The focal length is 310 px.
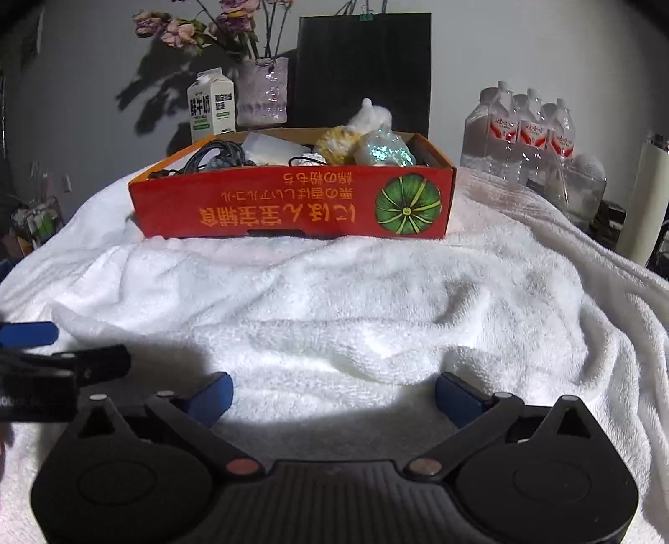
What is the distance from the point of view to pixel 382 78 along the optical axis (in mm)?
428

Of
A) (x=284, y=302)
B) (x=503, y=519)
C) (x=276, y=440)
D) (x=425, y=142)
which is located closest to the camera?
(x=503, y=519)

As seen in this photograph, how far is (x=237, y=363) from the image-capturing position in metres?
0.15

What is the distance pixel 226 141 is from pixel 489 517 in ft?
1.26

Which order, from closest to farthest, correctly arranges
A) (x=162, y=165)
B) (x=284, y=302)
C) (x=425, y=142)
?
(x=284, y=302) → (x=162, y=165) → (x=425, y=142)

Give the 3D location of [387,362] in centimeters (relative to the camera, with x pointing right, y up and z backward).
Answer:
(2.4, -2.9, -14.5)

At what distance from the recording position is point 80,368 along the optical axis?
10.7 centimetres

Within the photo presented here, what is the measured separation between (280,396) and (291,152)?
29.6 centimetres

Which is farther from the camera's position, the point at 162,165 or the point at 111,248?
the point at 162,165

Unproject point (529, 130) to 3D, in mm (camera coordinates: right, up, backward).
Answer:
(363, 321, -436)

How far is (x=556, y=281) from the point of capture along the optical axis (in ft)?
0.71

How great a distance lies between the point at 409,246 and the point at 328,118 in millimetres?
373

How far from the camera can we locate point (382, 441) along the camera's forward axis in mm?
126

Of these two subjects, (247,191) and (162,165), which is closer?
(247,191)

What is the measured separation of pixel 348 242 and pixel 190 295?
138 mm

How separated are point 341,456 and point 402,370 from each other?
5.0 centimetres

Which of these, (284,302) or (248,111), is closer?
(284,302)

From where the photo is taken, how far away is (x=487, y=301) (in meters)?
0.18

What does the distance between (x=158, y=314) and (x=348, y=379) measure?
0.15m

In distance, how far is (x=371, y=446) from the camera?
0.12 meters

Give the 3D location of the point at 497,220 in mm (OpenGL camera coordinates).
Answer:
(176, 89, -300)

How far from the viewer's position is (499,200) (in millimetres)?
344

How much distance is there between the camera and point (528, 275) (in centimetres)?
23.3
